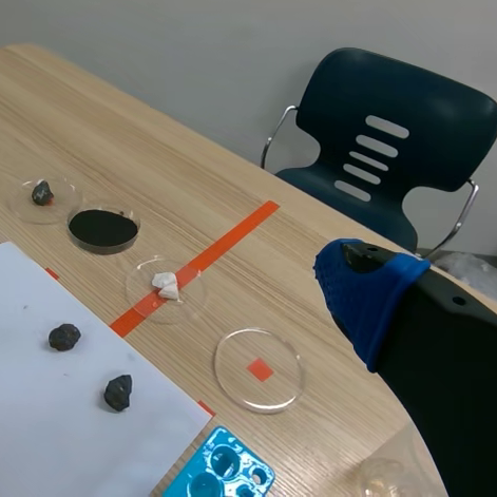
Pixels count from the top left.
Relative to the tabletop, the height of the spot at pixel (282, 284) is 0.0 centimetres.
